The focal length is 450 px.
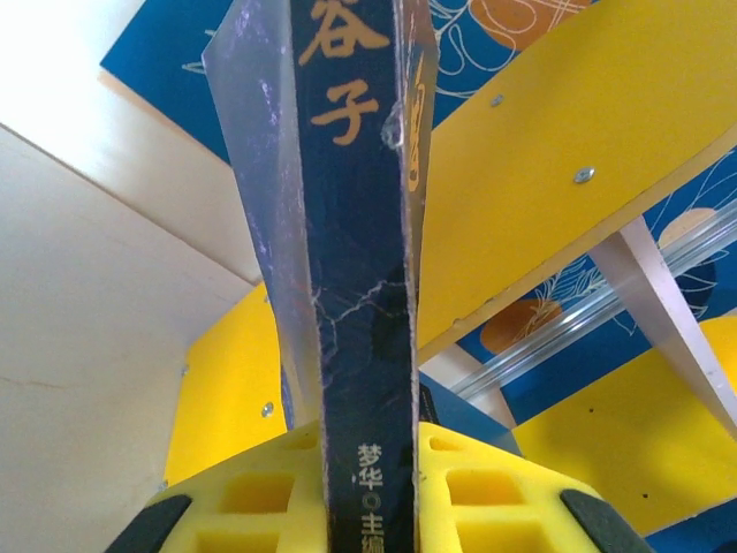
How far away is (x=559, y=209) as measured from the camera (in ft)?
0.823

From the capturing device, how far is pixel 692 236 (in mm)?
767

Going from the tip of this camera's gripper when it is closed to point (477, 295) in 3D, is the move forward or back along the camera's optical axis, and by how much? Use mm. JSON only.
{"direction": "forward", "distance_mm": 164}

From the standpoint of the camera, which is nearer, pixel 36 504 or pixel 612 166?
pixel 612 166

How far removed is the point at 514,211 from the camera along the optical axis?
0.274 m

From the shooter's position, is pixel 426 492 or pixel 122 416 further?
pixel 122 416

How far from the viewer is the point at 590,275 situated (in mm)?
813

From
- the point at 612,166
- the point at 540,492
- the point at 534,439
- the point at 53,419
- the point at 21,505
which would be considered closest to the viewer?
the point at 540,492

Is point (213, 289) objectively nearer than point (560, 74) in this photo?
No

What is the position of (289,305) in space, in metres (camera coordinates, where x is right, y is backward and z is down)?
(-0.025, -0.140, 0.009)

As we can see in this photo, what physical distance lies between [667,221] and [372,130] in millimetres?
858

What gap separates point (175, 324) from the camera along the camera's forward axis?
0.514m

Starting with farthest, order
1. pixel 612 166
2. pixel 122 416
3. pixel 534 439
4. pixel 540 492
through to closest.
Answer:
pixel 534 439 > pixel 122 416 > pixel 612 166 > pixel 540 492

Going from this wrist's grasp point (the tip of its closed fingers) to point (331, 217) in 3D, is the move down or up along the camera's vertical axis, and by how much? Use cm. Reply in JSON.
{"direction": "up", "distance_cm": 4.2}

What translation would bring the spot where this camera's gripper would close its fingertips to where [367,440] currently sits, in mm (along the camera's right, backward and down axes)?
(-2, 35, -14)

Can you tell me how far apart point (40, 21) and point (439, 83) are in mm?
432

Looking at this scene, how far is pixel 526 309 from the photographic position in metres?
0.837

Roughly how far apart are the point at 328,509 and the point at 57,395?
39.7 cm

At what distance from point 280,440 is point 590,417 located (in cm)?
69.9

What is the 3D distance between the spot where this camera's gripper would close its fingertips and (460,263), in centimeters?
20.1

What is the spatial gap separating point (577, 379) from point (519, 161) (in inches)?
25.51

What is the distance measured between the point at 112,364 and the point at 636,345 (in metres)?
0.789

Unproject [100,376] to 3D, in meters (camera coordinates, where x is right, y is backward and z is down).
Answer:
(-0.241, -0.403, 0.090)

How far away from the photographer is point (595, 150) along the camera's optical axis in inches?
10.04

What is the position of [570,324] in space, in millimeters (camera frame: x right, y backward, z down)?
(377, -844, 91)

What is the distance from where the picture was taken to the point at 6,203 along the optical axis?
44.0 cm

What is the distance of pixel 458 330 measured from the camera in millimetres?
259
